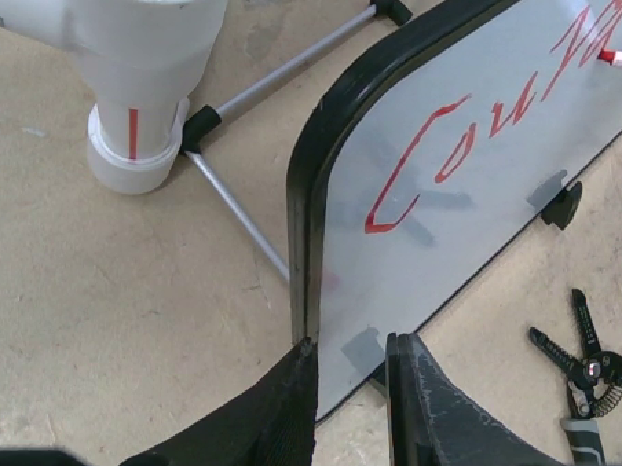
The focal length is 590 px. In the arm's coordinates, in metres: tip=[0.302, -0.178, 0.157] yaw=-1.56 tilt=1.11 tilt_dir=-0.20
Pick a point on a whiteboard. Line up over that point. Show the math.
Whiteboard: pixel (475, 110)
Where the gripper would land: (252, 360)
Error right in the picture ≈ 0.013 m
Error up in the picture ≈ 0.049 m
Picture right, in the arm's axes = (cos(yaw), sin(yaw)) = (cos(-1.56), sin(-1.56)) = (0.011, -1.000)
Picture up, in the arm's axes = (-sin(yaw), cos(yaw)) = (1.000, 0.011)
Move = error right * picture right + error up * picture up = 0.013 * (0.011, -1.000) + 0.049 * (1.000, 0.011) = (0.049, -0.012) m
Target = tip + move = (0.302, -0.178) + (0.049, -0.012) = (0.351, -0.190) m
Distance to move = sqrt(0.049^2 + (-0.012)^2) = 0.050 m
Lined up before the move (within 0.02 m)? 0.050 >= 0.02, so no
